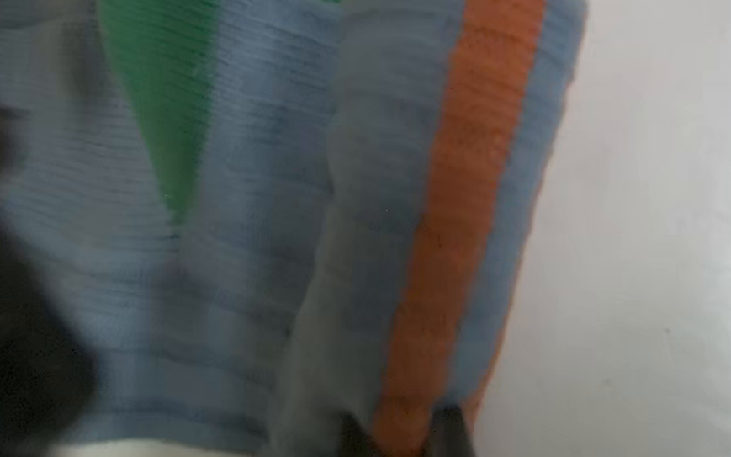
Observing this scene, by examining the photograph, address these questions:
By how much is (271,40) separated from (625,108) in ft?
0.22

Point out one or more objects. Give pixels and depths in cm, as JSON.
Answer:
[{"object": "grey sock", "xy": [246, 156], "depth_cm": 11.2}]

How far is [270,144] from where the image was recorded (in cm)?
11.1

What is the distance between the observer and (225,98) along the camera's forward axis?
0.11 m

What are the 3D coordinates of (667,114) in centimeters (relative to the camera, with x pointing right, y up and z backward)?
(5.3, 1.9, -9.3)

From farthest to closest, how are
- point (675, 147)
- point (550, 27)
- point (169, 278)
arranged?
point (169, 278) > point (675, 147) > point (550, 27)

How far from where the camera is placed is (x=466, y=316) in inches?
3.33

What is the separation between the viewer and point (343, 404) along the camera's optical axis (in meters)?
0.09

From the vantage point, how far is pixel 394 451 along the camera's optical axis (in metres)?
0.09

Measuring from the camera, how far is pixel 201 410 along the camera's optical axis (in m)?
0.13

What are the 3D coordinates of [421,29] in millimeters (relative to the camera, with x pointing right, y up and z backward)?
(8, 26, -75)

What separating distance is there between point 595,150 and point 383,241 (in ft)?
0.15

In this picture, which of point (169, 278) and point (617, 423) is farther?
point (169, 278)

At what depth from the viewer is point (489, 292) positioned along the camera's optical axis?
0.278 ft

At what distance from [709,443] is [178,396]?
10.2 cm

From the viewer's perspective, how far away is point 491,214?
0.08 meters

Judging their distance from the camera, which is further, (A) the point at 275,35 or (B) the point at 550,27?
(A) the point at 275,35

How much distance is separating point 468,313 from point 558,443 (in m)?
0.04
